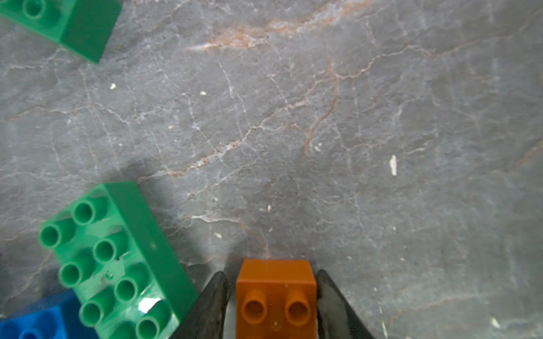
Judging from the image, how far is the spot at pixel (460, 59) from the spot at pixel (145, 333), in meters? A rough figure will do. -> 0.18 meters
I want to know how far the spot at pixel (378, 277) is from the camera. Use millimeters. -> 98 millimeters
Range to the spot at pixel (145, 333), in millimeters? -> 79 millimeters
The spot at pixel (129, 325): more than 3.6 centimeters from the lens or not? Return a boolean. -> True
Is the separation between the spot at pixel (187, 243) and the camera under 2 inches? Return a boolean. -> False
